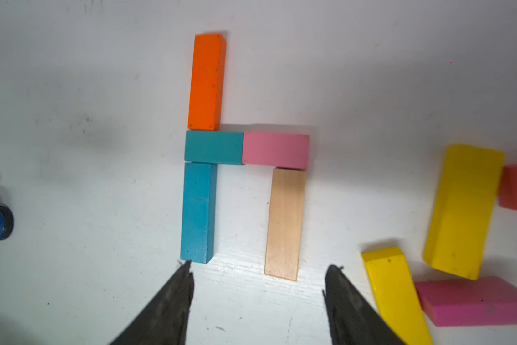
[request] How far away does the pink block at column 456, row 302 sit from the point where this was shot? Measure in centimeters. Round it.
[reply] 15 cm from the camera.
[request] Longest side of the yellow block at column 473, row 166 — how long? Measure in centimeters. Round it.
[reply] Approximately 9 cm.
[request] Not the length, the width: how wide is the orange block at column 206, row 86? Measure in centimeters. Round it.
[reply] That'd be about 3 cm.
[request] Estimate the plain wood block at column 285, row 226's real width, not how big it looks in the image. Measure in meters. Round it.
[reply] I'd estimate 0.03 m.
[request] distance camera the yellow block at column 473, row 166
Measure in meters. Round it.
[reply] The camera is 0.16 m from the yellow block at column 473, row 166.
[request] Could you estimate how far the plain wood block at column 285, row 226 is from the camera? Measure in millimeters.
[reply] 187 mm, roughly.
